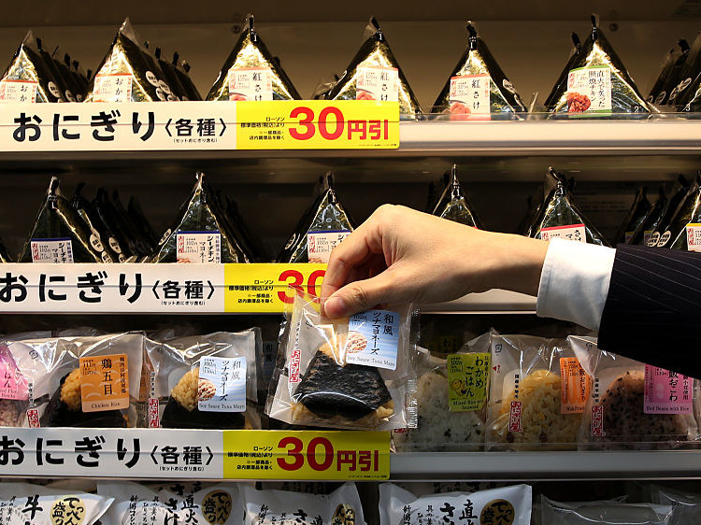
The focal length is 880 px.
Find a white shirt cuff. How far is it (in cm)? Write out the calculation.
Pixel: (575, 282)
Edges: (566, 319), (583, 243)
Apparent size = √((583 − 566)² + (319 − 243)²) = 78 px
True size ≈ 5.8 cm
Depth = focal length × true size ÷ apparent size = 880 × 5.8 ÷ 78 = 65.4 cm
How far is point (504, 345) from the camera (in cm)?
85.1
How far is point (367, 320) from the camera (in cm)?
75.9
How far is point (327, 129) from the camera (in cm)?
79.4
